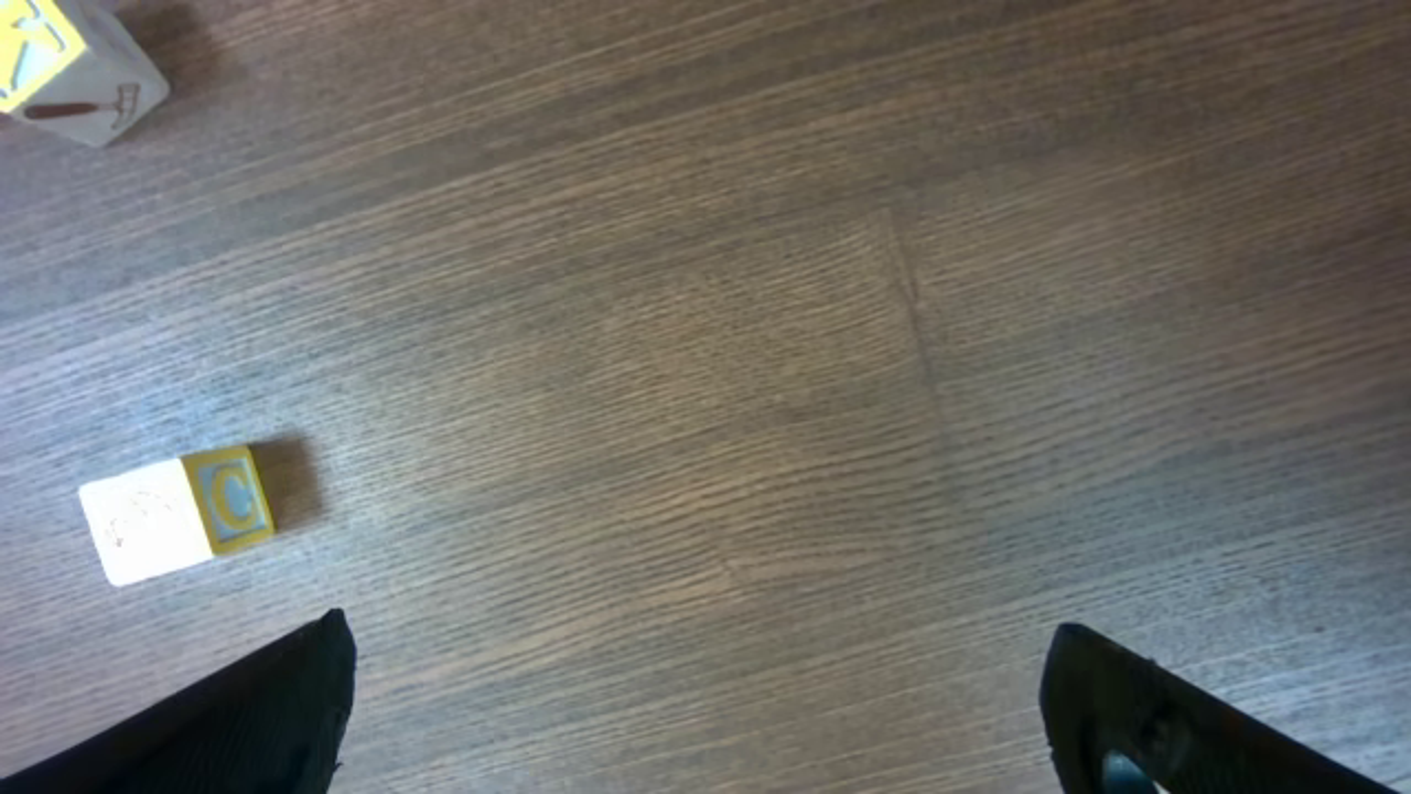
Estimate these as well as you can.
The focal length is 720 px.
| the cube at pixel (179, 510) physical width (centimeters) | 2.9 |
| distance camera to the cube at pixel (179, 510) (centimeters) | 19.4 |
